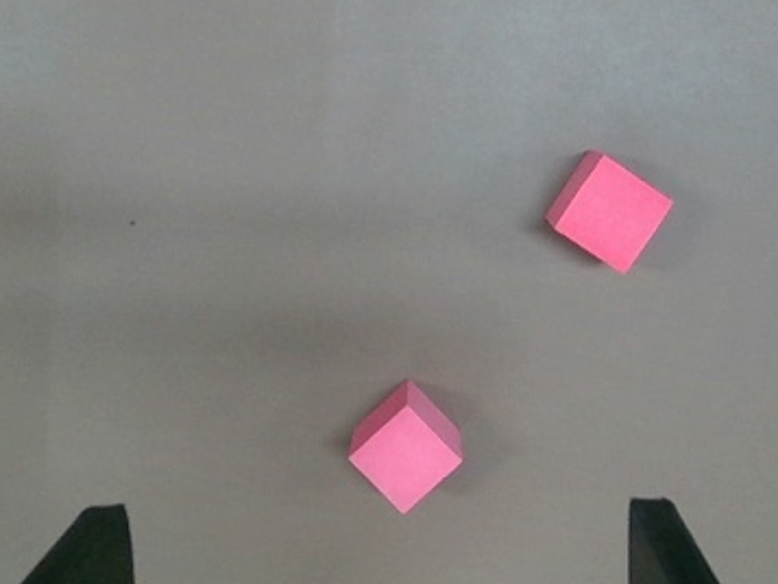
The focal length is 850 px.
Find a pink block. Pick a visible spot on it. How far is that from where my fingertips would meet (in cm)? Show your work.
Where the fingertips would meet: at (380, 517), depth ≈ 16.4 cm
Pink block: at (404, 445), depth ≈ 60.1 cm
Forward = object depth - fingertip depth = 60.1 - 16.4 = 43.7 cm
Right of the fingertips ≈ -1.2 cm
Down from the fingertips ≈ 10.8 cm
Total distance = √(forward² + right² + down²) = √(43.7² + (-1.2)² + 10.8²) = 45.0 cm
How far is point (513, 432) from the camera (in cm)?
66.2
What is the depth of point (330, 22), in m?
0.63
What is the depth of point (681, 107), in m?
0.63
